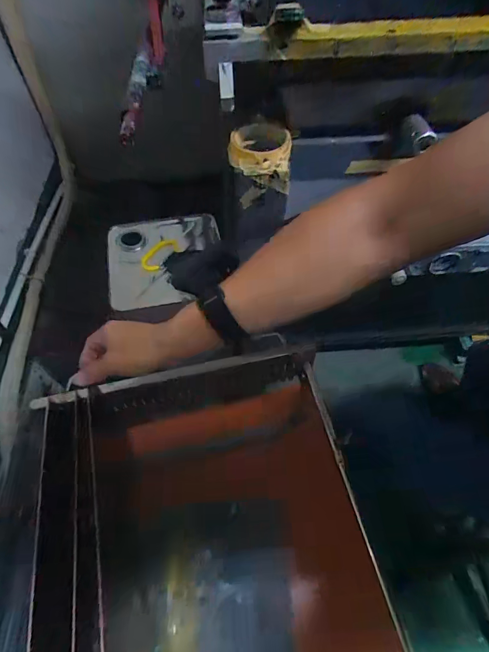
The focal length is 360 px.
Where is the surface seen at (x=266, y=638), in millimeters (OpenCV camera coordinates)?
(33, 476, 552)

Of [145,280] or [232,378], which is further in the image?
[145,280]

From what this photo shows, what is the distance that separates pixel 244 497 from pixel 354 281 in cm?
48.9

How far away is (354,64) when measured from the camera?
437mm

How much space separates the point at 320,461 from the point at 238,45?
661mm

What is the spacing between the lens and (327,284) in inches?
13.67

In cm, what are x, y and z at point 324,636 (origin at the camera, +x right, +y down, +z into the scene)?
(12.2, 47.4, 55.3)

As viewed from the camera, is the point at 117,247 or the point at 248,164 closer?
the point at 248,164

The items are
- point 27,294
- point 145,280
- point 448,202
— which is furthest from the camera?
point 27,294

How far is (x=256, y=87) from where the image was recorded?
47.5cm

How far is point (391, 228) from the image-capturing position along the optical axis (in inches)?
12.36

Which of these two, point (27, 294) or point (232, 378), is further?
point (27, 294)

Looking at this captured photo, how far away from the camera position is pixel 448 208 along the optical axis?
0.30m

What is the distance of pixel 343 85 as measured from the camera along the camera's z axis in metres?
0.47

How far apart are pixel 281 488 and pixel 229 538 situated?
126mm

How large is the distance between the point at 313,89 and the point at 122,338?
401 millimetres

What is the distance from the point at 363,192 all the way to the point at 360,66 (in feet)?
0.79

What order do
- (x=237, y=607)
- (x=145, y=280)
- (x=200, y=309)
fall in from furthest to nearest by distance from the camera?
(x=145, y=280), (x=237, y=607), (x=200, y=309)

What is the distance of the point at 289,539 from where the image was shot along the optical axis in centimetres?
62.8

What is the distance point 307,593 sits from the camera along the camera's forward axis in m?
0.59

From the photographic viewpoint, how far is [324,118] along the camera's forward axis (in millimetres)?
525

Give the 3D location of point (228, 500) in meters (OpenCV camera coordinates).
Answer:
(-0.029, 0.317, 0.658)

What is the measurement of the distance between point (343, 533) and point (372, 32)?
72.7 cm
